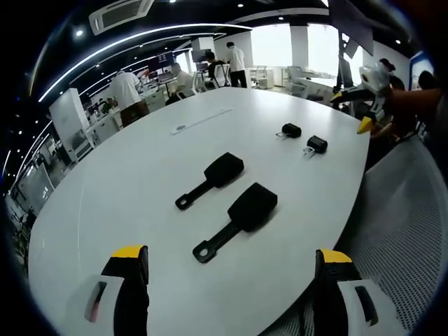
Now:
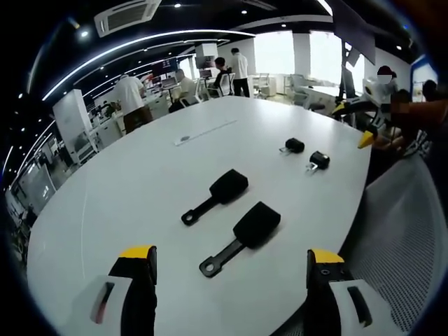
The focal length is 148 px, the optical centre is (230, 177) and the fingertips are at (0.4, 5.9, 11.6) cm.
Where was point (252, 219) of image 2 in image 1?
[247, 201]
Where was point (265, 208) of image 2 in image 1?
[261, 190]
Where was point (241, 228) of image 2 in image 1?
[237, 210]
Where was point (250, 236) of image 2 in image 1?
[246, 219]
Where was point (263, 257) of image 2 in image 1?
[260, 241]
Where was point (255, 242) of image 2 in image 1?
[251, 225]
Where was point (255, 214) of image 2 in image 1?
[250, 196]
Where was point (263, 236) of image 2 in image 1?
[260, 219]
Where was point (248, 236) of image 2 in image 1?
[244, 219]
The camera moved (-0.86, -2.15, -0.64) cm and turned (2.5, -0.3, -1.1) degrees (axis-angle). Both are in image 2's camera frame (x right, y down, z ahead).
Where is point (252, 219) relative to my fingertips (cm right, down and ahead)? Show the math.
Same point in image 1: (247, 201)
Lens distortion: too large to triangulate
Depth ≈ 23.0 cm
Right of the camera ≈ 3.5 cm
Down from the camera ≈ 6.8 cm
From the fingertips = (right, down, depth) - fingertips = (3.5, 6.8, 23.0) - (0.4, 5.9, 11.6) = (3.1, 0.9, 11.4) cm
Is that point where the fingertips would close? no
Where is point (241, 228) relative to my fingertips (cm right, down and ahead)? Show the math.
Same point in image 1: (237, 210)
Lens distortion: too large to triangulate
Depth ≈ 22.4 cm
Right of the camera ≈ 1.9 cm
Down from the camera ≈ 8.0 cm
From the fingertips = (right, down, depth) - fingertips = (1.9, 8.0, 22.4) - (0.4, 5.9, 11.6) = (1.5, 2.1, 10.8) cm
Is that point where the fingertips would close? no
